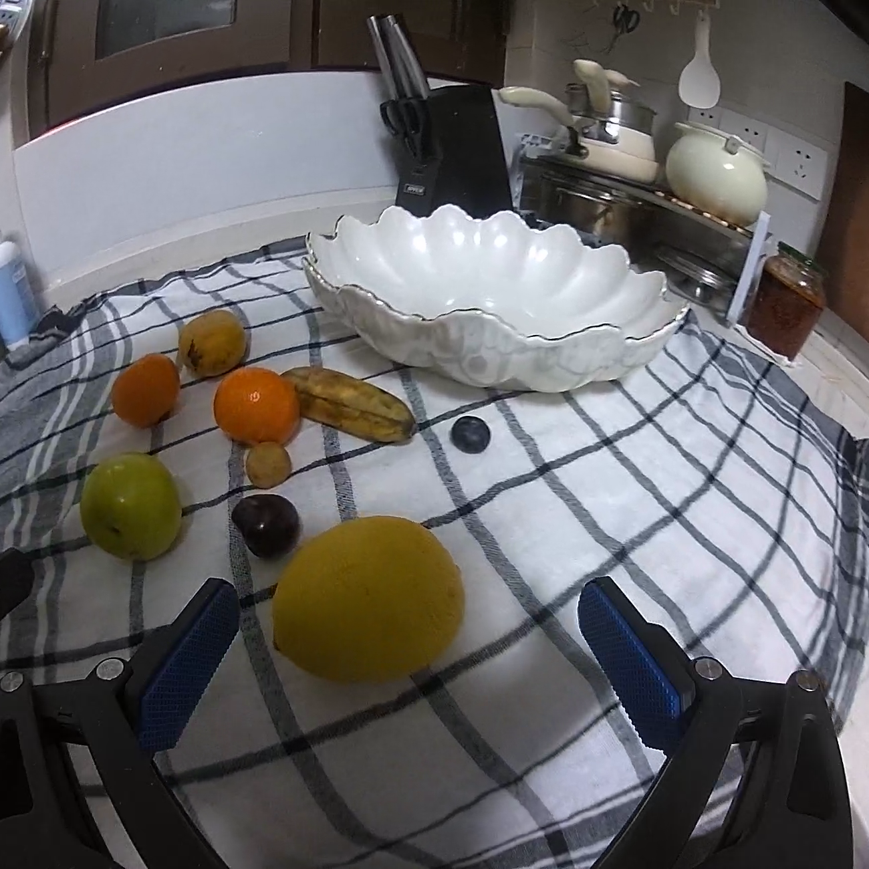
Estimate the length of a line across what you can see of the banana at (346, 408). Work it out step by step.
True size ≈ 2.8 cm
Opposite edges: (339, 429), (358, 379)
Apparent size = √((358 − 339)² + (429 − 379)²) = 53 px
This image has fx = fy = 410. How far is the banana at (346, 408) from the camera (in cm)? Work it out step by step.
Distance from the camera = focal length × true size / apparent size = 410 × 2.8 / 53 = 21.7 cm
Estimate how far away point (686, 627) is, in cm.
14.7
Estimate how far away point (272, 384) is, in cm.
19.1
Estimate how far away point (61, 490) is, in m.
0.181
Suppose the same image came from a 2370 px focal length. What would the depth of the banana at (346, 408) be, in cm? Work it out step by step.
Distance from the camera = focal length × true size / apparent size = 2370 × 2.8 / 53 = 125.2 cm
